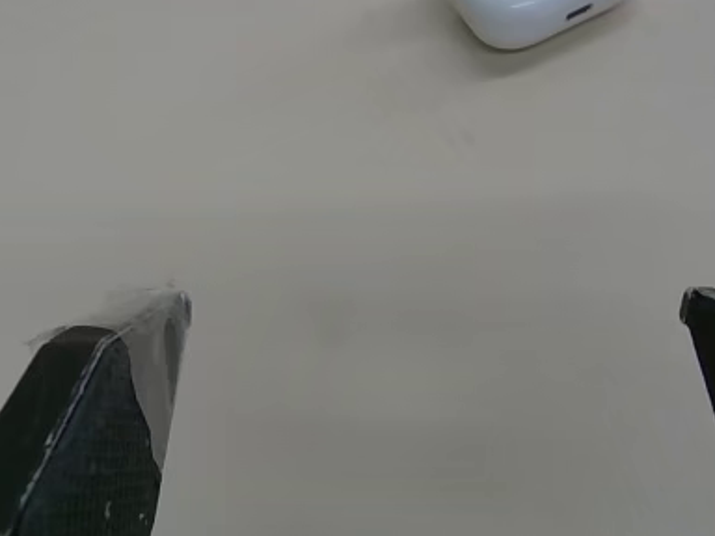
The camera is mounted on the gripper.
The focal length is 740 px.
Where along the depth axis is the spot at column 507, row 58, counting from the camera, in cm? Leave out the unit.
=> 19.8
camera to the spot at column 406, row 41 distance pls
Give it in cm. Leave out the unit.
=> 21.2
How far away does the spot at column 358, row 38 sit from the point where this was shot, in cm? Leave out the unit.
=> 21.7
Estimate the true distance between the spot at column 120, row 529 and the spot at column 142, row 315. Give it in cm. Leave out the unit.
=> 2.4
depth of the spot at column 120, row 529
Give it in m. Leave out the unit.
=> 0.073
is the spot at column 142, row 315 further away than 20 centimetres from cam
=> No.
